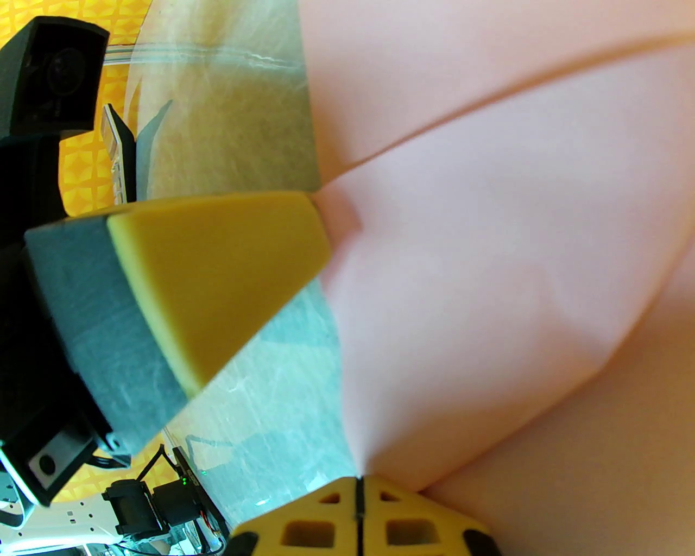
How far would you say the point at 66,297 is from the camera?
0.177ft

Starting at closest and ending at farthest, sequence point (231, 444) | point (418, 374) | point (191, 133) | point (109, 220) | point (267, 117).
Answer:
point (109, 220) → point (418, 374) → point (267, 117) → point (191, 133) → point (231, 444)

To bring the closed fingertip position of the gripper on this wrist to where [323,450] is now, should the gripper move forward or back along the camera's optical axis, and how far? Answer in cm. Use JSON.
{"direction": "forward", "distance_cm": 2.1}

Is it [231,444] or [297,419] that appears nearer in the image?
[297,419]

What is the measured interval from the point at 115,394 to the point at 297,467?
0.088 metres

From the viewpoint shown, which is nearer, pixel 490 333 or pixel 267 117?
pixel 490 333

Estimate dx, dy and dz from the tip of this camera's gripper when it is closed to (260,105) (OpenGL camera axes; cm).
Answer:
(-3.3, 11.2, -1.3)

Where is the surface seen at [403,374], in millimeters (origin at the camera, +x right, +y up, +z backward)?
(10, -16, -77)

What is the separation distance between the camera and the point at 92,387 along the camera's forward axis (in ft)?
0.200

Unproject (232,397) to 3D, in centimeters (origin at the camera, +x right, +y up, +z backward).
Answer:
(-6.2, -5.0, -17.4)

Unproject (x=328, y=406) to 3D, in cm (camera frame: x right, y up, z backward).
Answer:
(-0.7, -3.1, -10.3)

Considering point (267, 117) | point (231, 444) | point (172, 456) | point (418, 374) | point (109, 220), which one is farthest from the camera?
point (172, 456)

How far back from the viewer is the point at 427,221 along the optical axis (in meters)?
0.065

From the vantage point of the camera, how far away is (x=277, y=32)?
3.54 inches

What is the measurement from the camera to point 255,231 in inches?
2.47

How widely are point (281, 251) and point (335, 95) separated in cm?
4.1

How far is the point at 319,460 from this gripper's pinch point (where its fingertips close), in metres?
0.030

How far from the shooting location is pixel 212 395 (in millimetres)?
204

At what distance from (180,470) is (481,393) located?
49.8cm

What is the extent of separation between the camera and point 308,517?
0.067 m

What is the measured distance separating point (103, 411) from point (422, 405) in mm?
72

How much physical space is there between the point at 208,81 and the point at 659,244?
17.9 cm

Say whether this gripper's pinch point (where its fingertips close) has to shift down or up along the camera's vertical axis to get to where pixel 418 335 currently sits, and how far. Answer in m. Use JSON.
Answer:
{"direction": "up", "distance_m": 0.042}

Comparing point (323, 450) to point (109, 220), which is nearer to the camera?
point (109, 220)

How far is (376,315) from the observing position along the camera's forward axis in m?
0.080

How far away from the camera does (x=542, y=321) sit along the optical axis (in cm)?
5.1

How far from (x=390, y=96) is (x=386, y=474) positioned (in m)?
0.090
